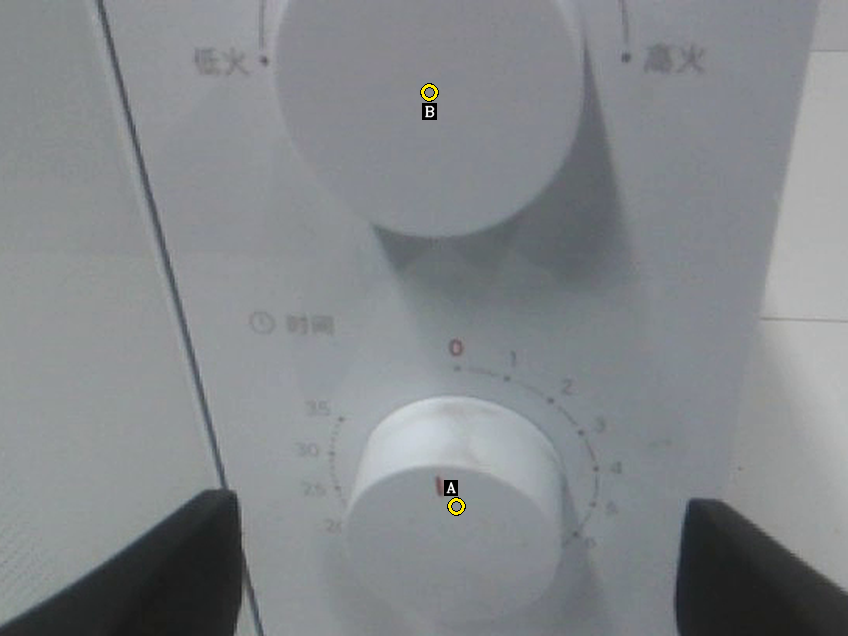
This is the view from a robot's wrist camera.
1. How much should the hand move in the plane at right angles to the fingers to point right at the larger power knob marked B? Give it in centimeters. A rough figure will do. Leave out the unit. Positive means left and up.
[0, 7]
